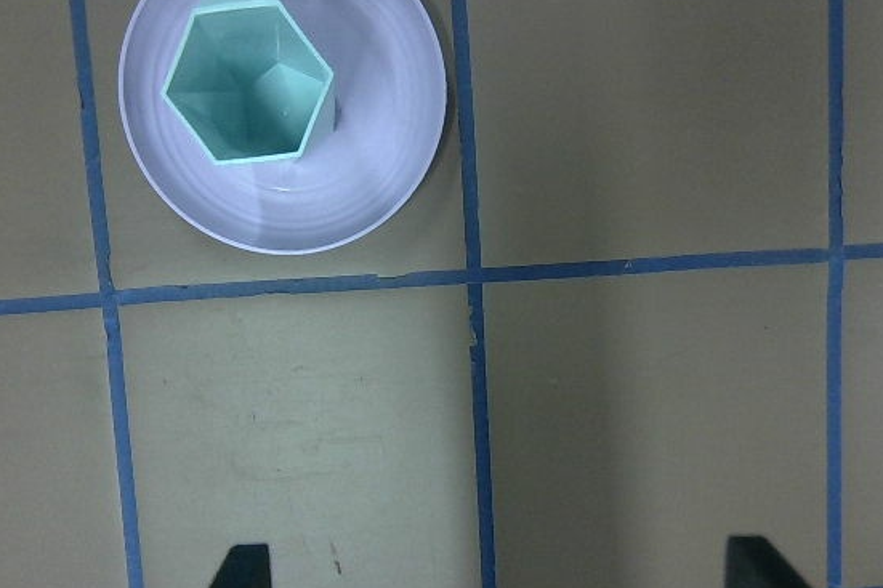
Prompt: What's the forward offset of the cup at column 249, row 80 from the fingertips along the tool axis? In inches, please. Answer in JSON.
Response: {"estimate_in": 13}

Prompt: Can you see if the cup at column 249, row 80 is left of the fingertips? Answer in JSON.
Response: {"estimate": true}

